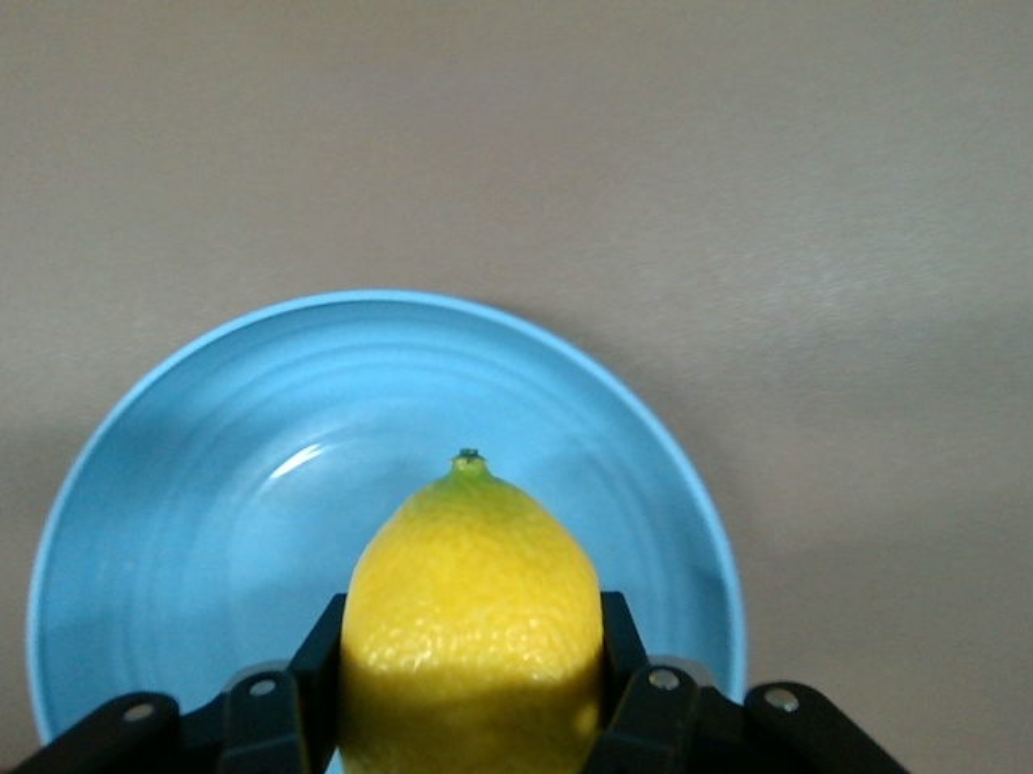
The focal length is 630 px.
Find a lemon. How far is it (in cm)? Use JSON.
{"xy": [472, 628], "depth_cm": 11.6}
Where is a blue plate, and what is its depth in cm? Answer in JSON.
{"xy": [220, 507], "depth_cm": 18.6}
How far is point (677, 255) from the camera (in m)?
0.189
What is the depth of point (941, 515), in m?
0.188
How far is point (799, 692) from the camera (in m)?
0.105
